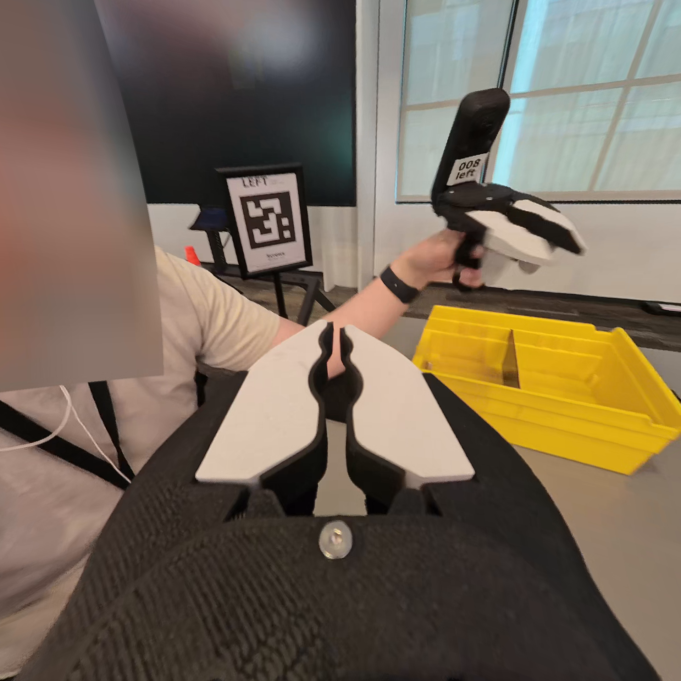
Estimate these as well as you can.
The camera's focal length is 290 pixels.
measured distance the yellow bin at pixel <552, 416> to pixel <399, 172> = 2.75 m
distance camera to the yellow bin at pixel <552, 416> = 0.34 m
pixel <607, 132> observed depth = 1.99 m
pixel <642, 121> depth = 1.90 m
viewer distance to pixel <604, 192> = 2.13 m
